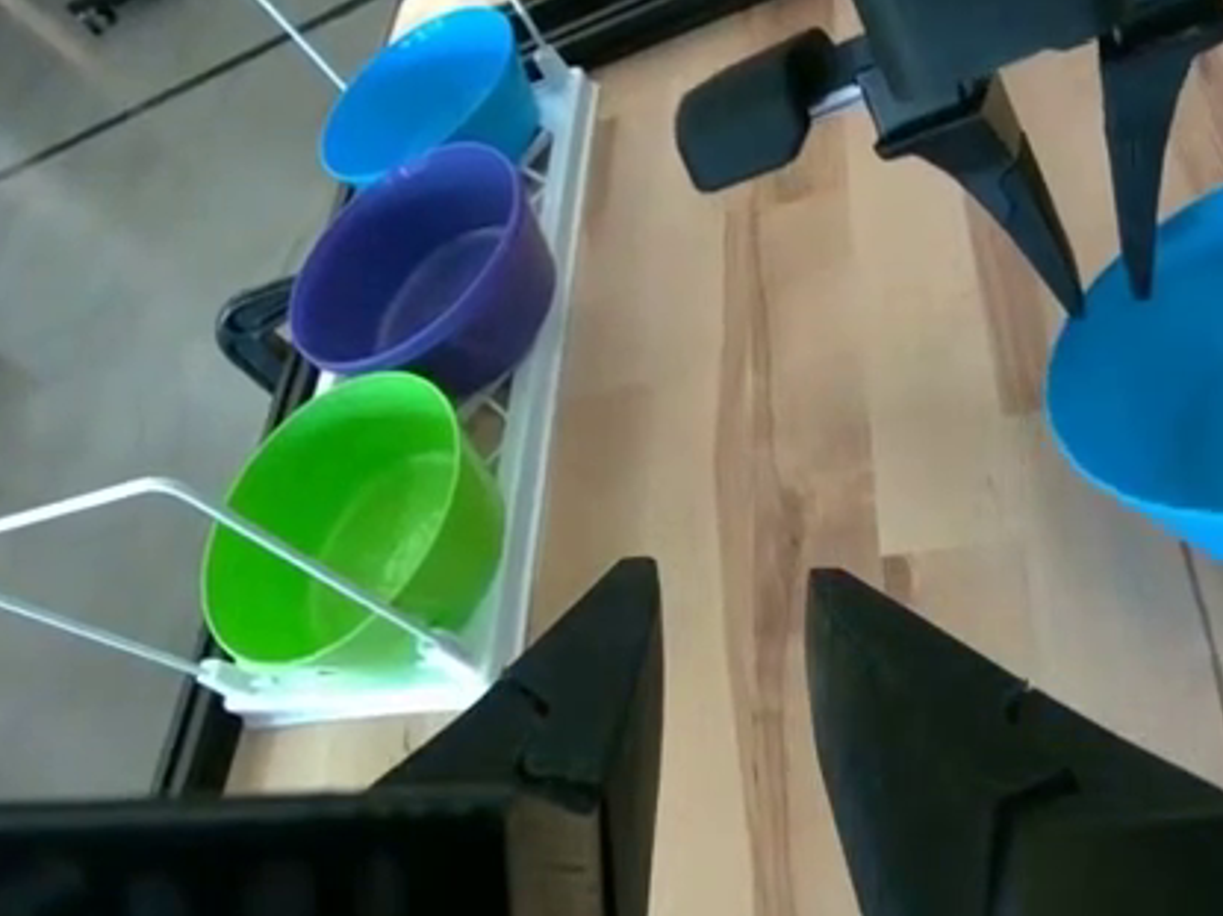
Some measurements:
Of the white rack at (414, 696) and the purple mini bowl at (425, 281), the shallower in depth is the white rack.
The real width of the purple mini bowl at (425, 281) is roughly 111 mm.
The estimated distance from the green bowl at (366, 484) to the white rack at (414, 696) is 99 mm.
